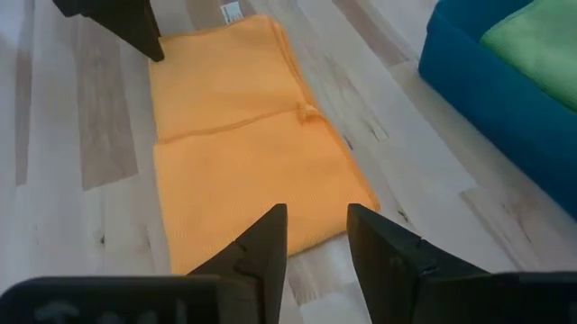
Between the green towel near (x=532, y=39) and the image centre, which has the smaller pixel x-coordinate, the object or the centre?
Answer: The centre
Would the horizontal pixel coordinate of the centre be larger than that of the green towel near (x=532, y=39)?
Answer: No
